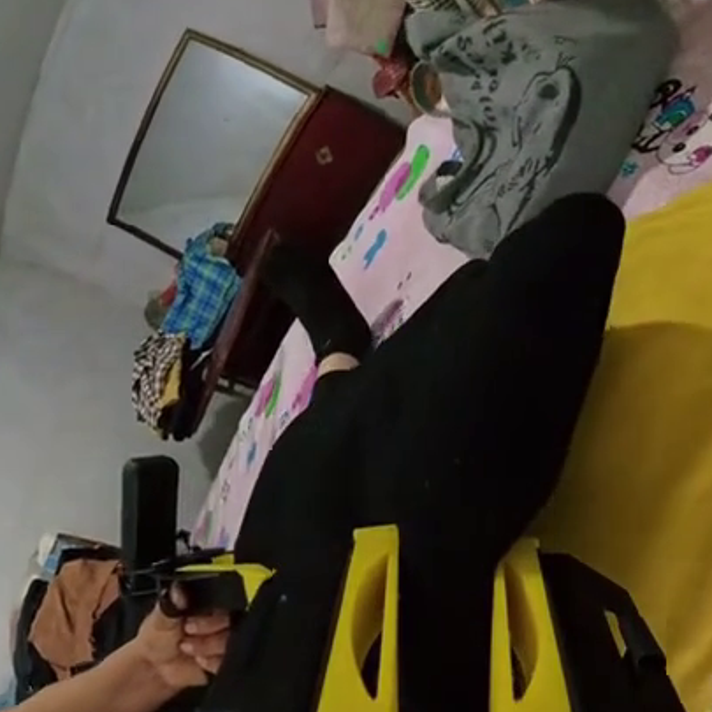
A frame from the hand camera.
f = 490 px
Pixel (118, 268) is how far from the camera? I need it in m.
Approximately 4.699 metres.
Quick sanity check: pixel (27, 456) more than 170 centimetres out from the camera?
Yes.
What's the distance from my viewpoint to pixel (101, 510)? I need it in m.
Roughly 3.128 metres from the viewpoint.
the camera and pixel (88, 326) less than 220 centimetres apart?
No.
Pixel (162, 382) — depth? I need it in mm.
It's 2873 millimetres away.
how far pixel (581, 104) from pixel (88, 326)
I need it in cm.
About 469.8 centimetres, straight-line.
